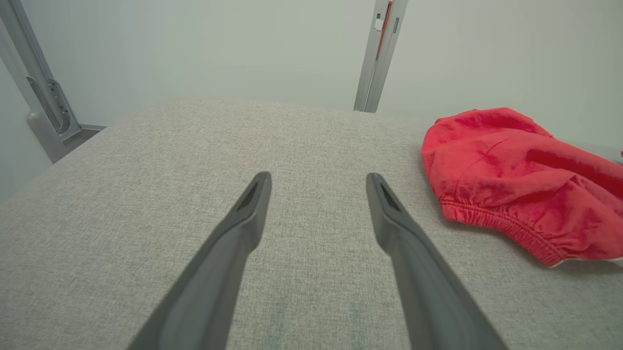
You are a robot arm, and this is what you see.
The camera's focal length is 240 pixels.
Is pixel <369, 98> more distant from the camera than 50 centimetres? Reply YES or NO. YES.
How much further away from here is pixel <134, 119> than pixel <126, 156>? Approximately 7.8 centimetres.
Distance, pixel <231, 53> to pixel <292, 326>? Approximately 69.2 centimetres.
